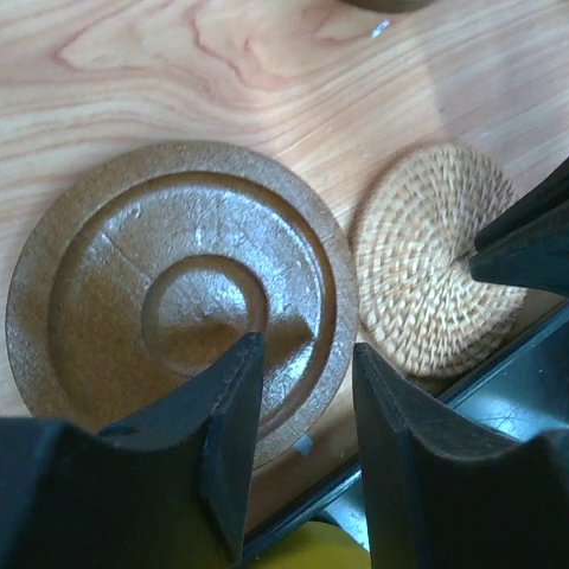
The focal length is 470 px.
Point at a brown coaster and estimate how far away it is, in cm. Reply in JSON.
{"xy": [189, 245], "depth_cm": 14.6}
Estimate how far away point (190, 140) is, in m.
0.15
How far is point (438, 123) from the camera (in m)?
0.19
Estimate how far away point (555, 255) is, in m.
0.16
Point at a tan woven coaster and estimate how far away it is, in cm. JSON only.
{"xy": [436, 320], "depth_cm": 19.7}
